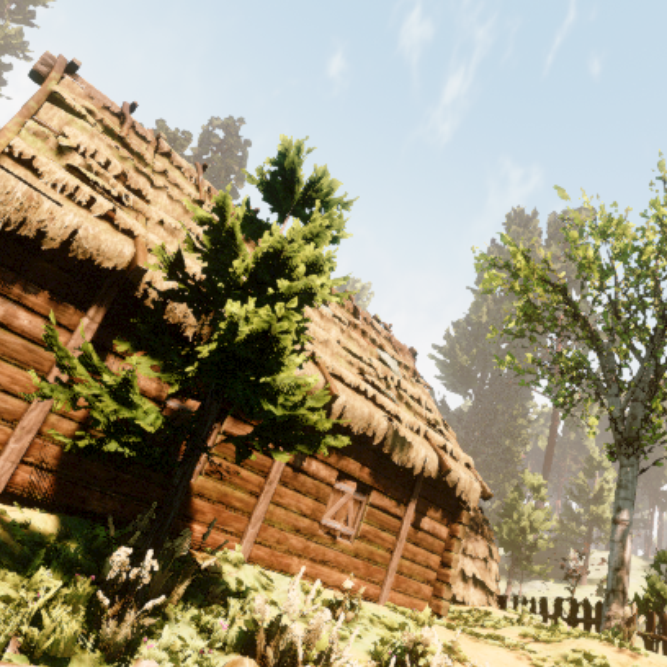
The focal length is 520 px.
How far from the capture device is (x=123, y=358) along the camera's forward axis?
8179 mm

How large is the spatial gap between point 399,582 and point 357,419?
13.9ft

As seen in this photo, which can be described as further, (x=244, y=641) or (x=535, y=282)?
(x=535, y=282)

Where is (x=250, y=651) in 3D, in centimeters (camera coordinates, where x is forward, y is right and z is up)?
(631, -100, -392)

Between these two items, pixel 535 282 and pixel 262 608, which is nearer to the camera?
pixel 262 608

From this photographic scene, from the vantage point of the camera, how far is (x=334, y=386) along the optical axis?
395 inches

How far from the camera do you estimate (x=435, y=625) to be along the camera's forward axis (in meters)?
10.6

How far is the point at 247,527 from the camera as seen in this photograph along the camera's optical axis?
9221 millimetres

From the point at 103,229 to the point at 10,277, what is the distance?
1.36 m

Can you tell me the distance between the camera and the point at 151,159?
11.6m

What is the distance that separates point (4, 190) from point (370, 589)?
9739mm

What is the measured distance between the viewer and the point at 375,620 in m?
8.56

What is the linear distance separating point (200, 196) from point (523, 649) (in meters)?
11.5

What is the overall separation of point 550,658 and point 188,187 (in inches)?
476

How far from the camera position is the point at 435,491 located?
41.7 ft

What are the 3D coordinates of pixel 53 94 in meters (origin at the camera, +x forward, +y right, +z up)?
(10.46, -5.15, 4.40)

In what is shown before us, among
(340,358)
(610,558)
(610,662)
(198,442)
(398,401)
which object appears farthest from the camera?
(610,558)

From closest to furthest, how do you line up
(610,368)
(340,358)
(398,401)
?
1. (340,358)
2. (398,401)
3. (610,368)

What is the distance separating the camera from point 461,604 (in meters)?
13.9

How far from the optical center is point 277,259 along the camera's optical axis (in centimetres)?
598

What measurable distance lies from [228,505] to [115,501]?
1894mm

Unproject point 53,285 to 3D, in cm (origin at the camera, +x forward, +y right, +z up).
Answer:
(764, -384, 63)

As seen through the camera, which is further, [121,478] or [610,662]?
[610,662]
